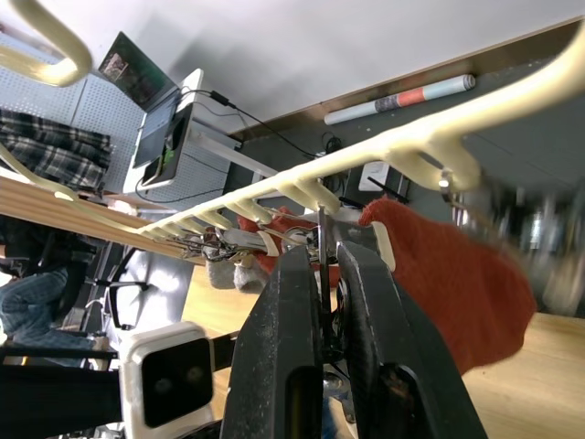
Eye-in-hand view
Of the pair the spot at pixel column 37, row 154 and the spot at pixel column 366, row 311, the one farther out is the spot at pixel column 37, row 154.
Along the camera's viewing axis, the spot at pixel column 160, row 89 is 1273 mm out.
The spot at pixel column 57, row 224 and the spot at pixel column 302, row 184 differ in depth, and the closer of them is the spot at pixel column 302, row 184.
Checking the spot at pixel column 521, row 374 against the spot at pixel column 400, row 114, the farther from the camera turns out to be the spot at pixel column 400, row 114.
The estimated distance from the spot at pixel column 400, row 114 to the spot at pixel column 366, row 311 is 1261 mm.
